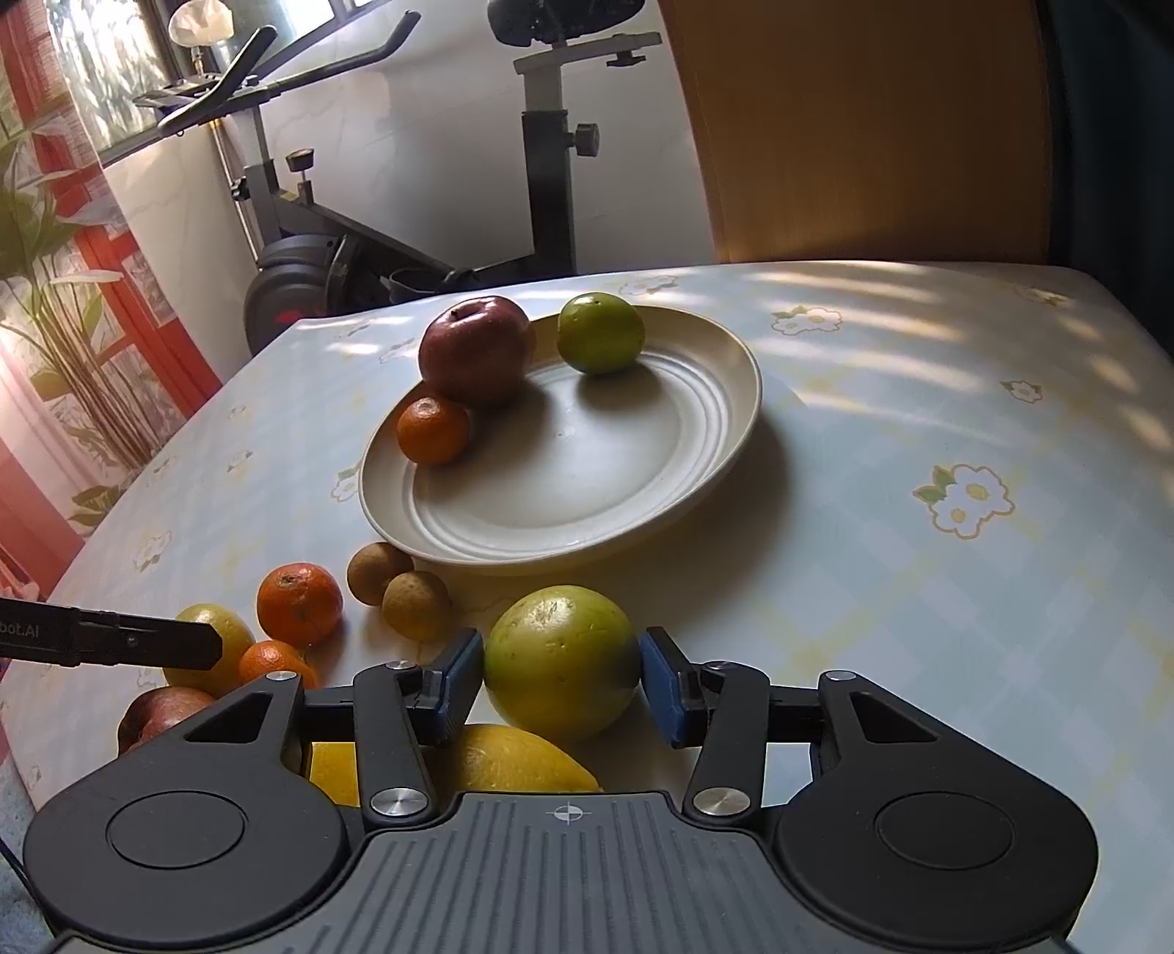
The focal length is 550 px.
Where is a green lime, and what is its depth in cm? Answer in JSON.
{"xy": [600, 331], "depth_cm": 27.6}
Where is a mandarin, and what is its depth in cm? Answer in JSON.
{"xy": [434, 430], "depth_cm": 26.6}
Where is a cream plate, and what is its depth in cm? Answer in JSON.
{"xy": [573, 470], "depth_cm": 25.1}
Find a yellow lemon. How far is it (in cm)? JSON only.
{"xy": [514, 760], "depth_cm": 10.4}
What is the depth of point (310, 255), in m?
0.89
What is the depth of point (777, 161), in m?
0.35
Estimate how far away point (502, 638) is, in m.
0.14
